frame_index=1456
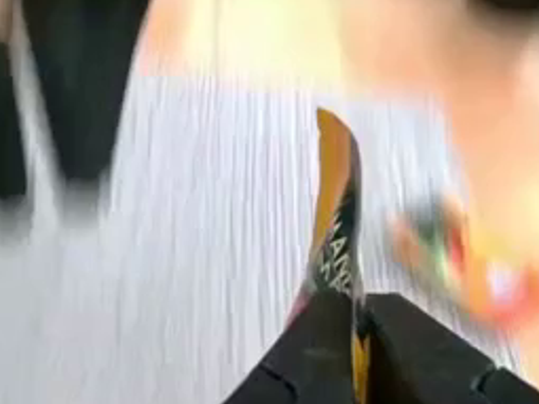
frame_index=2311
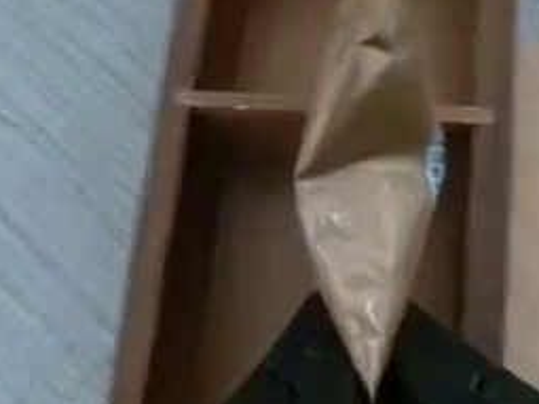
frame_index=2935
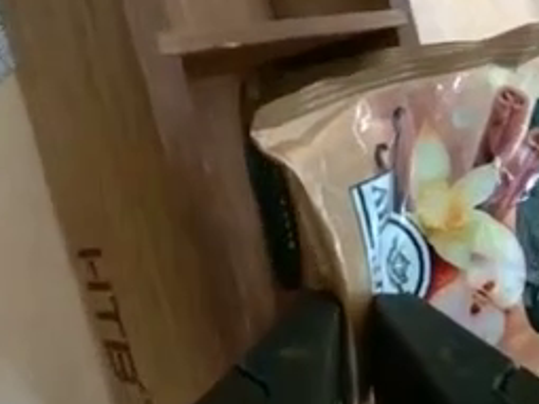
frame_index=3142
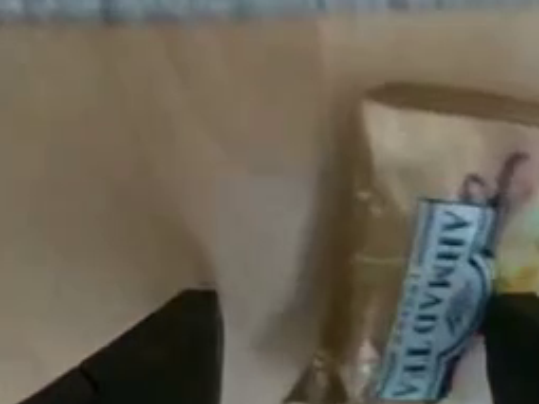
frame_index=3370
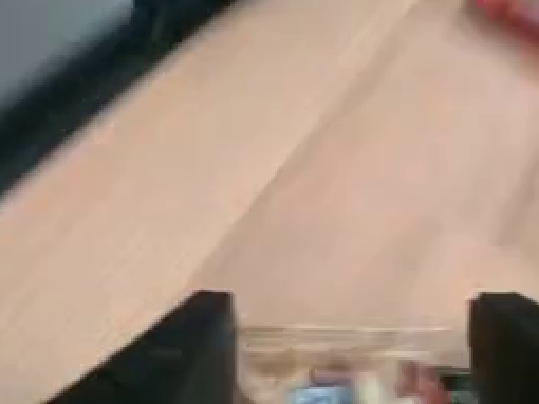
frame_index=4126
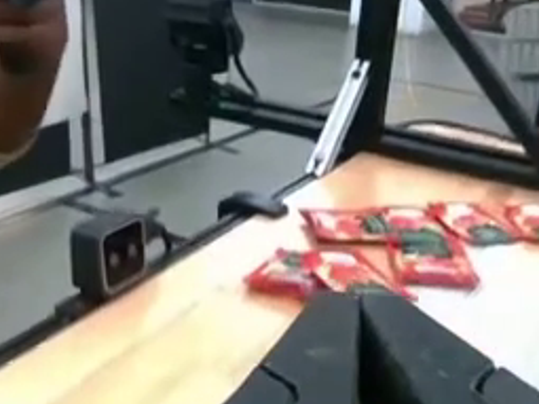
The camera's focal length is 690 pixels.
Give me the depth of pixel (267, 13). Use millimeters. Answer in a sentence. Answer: I'd estimate 4102 mm.
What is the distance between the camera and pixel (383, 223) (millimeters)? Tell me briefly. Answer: Roughly 599 mm from the viewpoint.
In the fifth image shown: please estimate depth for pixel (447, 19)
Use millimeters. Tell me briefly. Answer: 246 mm, roughly.
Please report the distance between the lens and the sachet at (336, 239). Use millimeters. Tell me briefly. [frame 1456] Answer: Looks like 115 mm.
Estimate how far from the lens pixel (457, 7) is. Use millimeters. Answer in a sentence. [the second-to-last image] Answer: That's 253 mm.
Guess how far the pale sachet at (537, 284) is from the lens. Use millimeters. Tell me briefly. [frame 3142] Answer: Roughly 95 mm from the viewpoint.
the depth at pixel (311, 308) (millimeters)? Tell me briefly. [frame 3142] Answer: 101 mm.
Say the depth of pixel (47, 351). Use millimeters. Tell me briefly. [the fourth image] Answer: Somewhere near 97 mm.
